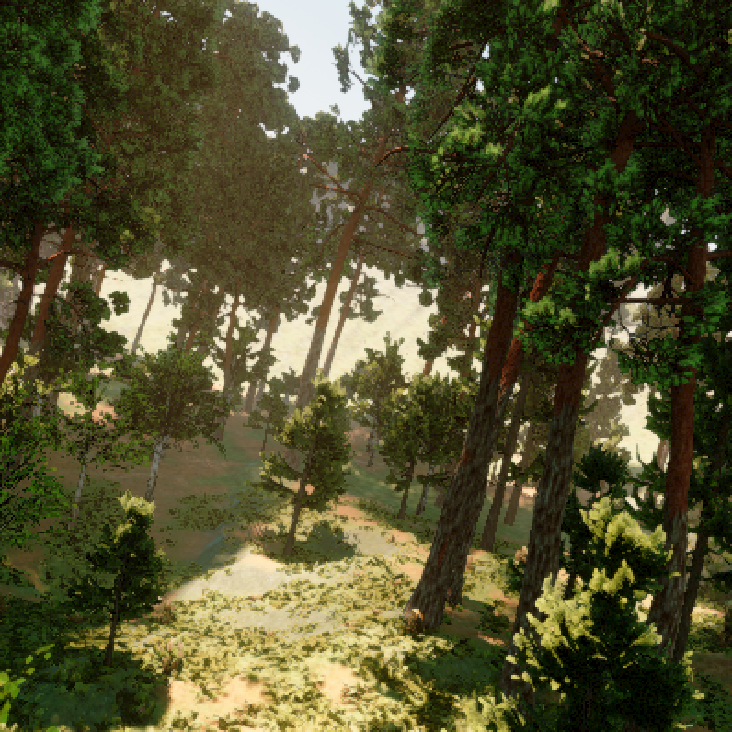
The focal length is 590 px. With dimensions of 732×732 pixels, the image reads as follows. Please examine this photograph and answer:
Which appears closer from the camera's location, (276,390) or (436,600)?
(436,600)

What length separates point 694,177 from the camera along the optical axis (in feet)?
42.7

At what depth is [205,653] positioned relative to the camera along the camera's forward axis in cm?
1437

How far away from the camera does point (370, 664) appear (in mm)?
14240

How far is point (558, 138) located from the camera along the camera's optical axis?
18.2 metres

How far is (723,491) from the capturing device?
17.1 m

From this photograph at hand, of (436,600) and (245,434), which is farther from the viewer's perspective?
(245,434)

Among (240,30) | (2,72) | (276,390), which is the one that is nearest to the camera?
(2,72)

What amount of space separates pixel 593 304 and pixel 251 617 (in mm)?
16514

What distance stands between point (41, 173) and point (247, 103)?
42.4 metres

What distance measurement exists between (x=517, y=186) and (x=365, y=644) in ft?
39.6

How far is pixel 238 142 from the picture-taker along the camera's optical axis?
48100 millimetres

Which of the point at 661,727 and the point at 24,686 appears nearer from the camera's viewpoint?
the point at 661,727

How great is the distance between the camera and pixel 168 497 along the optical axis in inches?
1389

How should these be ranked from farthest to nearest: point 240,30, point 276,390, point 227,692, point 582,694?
point 240,30 > point 276,390 > point 227,692 > point 582,694

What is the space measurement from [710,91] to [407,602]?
15.6 metres

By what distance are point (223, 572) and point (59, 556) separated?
8.00 meters

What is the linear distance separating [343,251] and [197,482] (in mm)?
19556

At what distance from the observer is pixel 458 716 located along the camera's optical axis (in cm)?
1258

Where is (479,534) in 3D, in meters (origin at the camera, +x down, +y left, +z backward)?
(11.01, -7.38, -36.91)

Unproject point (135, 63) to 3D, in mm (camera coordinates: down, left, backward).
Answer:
(-14964, 11460, -31538)

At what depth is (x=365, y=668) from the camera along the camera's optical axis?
1408cm

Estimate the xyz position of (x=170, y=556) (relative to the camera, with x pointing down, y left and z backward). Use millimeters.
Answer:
(9150, 9215, -27750)
